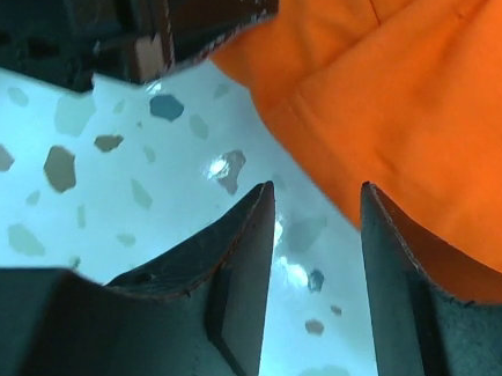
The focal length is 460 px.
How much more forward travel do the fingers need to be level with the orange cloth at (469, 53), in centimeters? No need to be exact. 5cm
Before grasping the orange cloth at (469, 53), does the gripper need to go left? no
